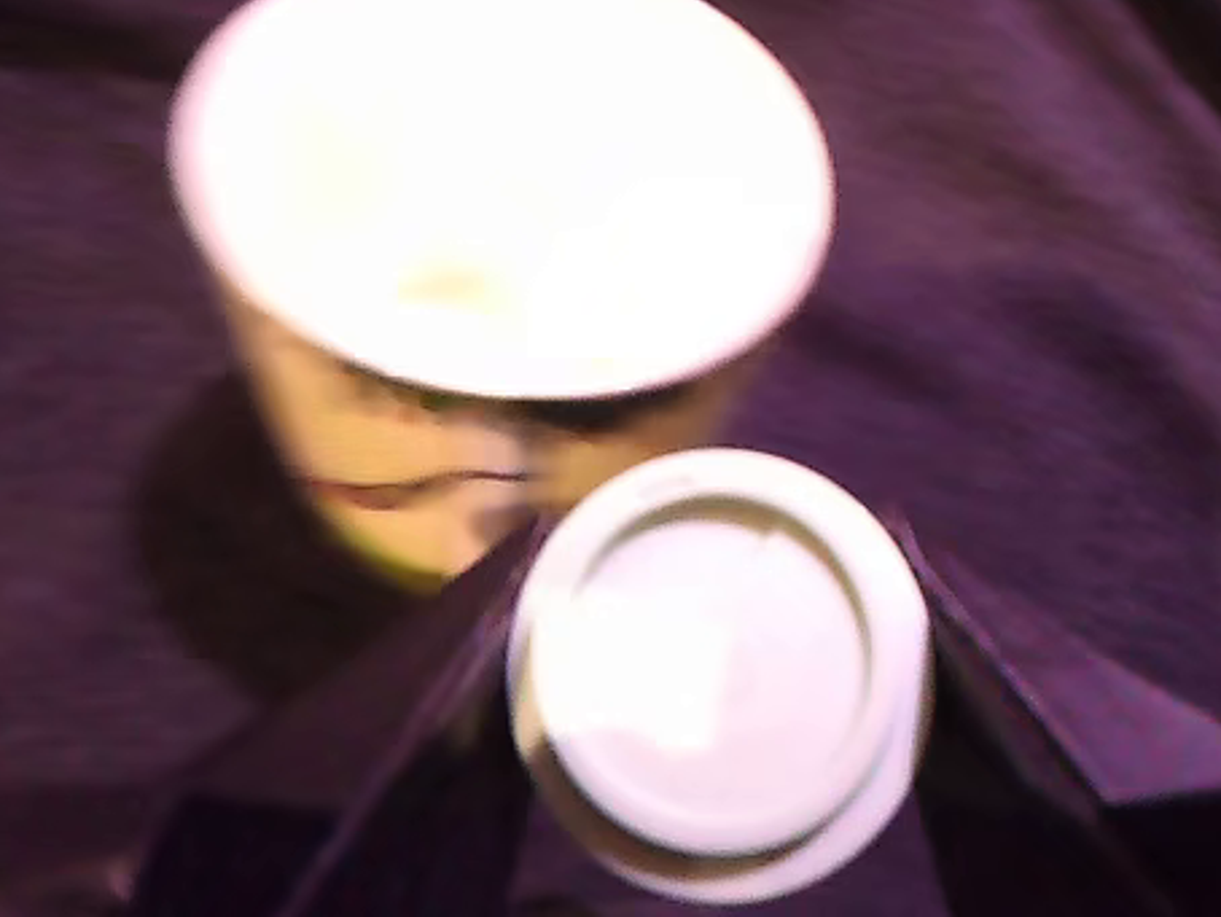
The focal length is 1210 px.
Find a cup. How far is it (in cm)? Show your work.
Location: (719, 646)
Endpoints: (509, 676), (929, 676)
Size in pixels = 929 − 509 = 420 px
Actual size ≈ 3.4 cm
Depth = focal length × actual size ÷ size in pixels = 1210 × 3.4 ÷ 420 = 9.8 cm
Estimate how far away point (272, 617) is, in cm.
19.5
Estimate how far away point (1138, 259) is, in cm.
25.6
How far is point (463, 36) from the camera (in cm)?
17.8
